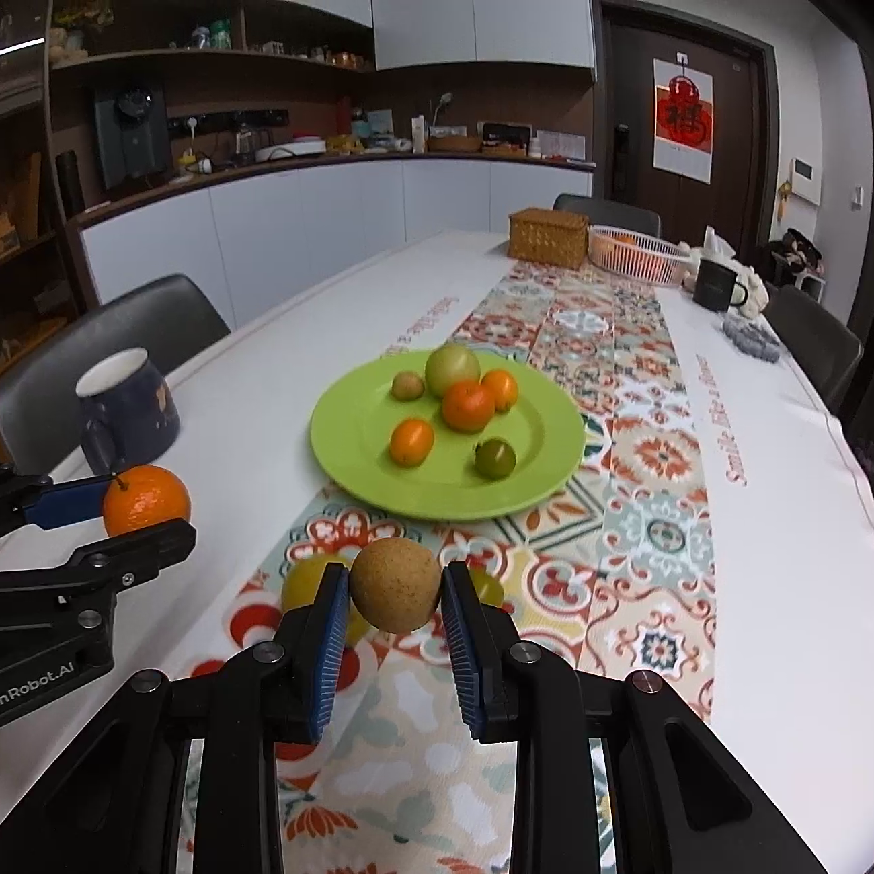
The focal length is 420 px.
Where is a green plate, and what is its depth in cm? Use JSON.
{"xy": [357, 414], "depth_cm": 35.3}
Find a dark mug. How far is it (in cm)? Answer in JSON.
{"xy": [129, 411], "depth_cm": 29.9}
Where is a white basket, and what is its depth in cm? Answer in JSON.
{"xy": [649, 259], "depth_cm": 67.1}
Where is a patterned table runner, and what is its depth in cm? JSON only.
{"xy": [604, 571], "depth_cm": 23.4}
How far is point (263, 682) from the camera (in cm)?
6.9
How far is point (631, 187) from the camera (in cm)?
156.4
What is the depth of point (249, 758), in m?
0.048
